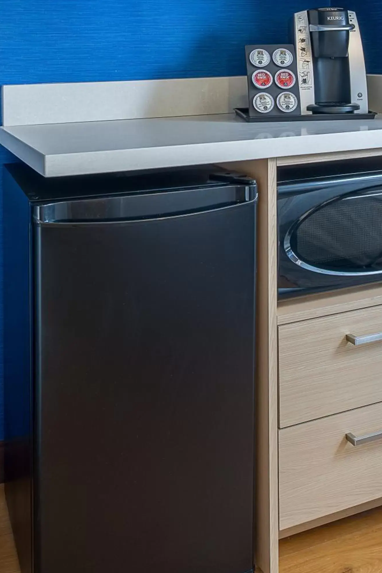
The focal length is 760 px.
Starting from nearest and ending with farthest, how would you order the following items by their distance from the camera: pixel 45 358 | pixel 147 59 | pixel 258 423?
1. pixel 45 358
2. pixel 258 423
3. pixel 147 59

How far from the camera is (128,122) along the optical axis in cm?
199

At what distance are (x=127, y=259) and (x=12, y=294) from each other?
1.42 ft

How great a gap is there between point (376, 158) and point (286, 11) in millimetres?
588

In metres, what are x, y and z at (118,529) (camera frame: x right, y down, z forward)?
(-0.14, 0.48, 1.54)

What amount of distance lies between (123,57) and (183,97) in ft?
0.63

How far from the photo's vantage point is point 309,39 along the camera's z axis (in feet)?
6.28

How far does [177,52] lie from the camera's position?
6.86 feet

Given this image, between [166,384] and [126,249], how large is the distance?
287mm

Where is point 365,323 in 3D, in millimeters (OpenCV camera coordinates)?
(391, 84, 1705)

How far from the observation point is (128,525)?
1.55 m

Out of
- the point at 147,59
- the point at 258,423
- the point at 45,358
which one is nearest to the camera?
the point at 45,358

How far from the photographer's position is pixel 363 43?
83.6 inches

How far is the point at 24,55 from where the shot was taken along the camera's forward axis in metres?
1.93

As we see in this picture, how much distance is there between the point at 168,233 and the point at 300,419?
1.76ft

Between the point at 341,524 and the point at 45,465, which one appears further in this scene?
the point at 341,524

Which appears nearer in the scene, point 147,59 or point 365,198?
point 365,198

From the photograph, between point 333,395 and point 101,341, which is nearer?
point 101,341

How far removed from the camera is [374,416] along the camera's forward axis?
69.6 inches

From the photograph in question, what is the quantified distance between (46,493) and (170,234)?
0.55 meters

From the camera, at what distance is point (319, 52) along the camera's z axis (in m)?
1.91

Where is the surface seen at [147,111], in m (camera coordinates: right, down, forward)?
(-0.12, -0.47, 2.07)

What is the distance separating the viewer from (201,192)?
147 centimetres
